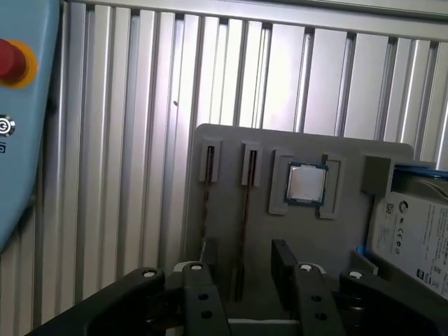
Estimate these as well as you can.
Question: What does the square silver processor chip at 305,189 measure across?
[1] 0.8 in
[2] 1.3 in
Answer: 2

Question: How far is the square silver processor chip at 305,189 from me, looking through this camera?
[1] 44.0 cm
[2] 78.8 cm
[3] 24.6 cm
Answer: 3

